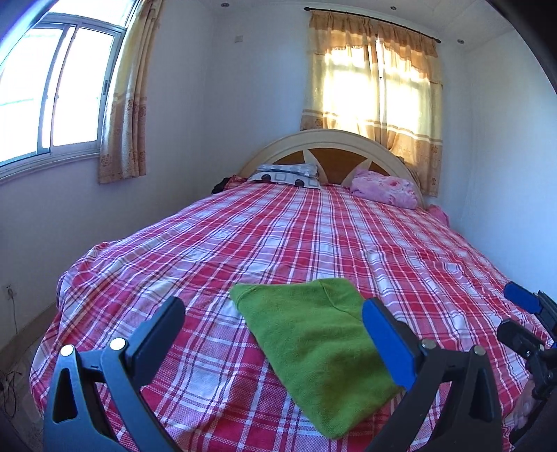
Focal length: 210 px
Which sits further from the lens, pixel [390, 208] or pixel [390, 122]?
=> Pixel [390, 122].
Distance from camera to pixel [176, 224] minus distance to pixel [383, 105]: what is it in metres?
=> About -0.81 m.
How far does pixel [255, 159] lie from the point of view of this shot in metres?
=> About 2.00 m.
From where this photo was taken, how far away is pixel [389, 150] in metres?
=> About 1.71 m.
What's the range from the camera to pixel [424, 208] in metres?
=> About 1.76 m.
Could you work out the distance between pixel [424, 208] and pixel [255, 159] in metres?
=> About 1.81 m.
